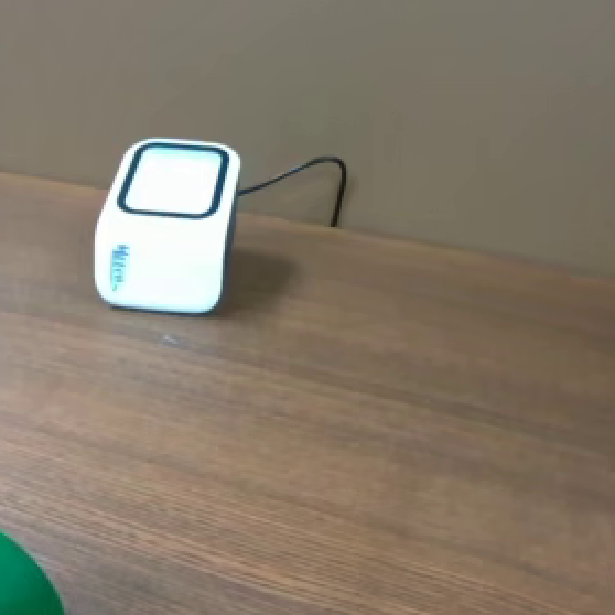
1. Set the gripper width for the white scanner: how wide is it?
92 mm
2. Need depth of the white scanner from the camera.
479 mm
